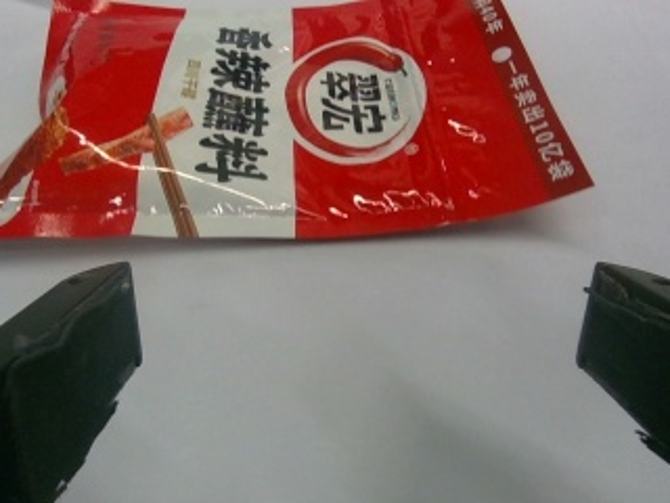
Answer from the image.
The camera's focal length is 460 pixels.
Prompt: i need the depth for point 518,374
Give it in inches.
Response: 6 in

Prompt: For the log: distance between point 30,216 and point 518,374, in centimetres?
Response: 17 cm

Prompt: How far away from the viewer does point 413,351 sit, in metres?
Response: 0.15 m

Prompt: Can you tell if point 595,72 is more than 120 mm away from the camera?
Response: yes

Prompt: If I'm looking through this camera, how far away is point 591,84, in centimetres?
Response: 22 cm

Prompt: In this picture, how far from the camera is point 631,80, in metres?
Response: 0.22 m

